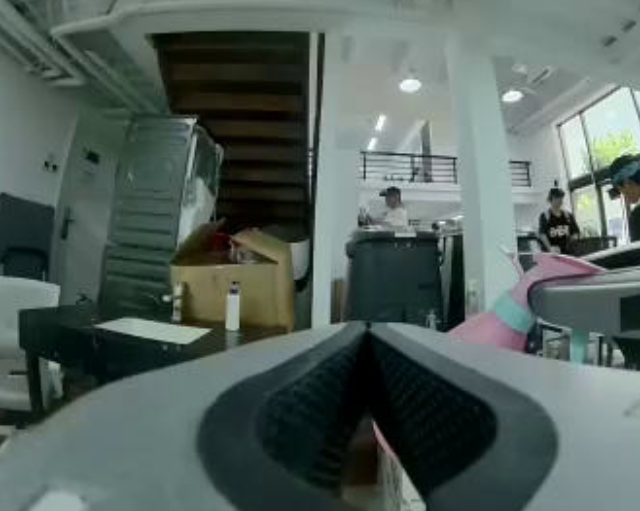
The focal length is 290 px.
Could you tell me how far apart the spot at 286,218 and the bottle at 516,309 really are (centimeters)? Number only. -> 331.5
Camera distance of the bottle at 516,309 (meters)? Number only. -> 0.179
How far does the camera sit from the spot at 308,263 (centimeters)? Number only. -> 243.8
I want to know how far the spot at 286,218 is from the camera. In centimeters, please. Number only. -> 341.9
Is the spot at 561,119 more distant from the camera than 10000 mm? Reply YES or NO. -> NO.
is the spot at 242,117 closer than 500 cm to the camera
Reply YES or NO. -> YES.
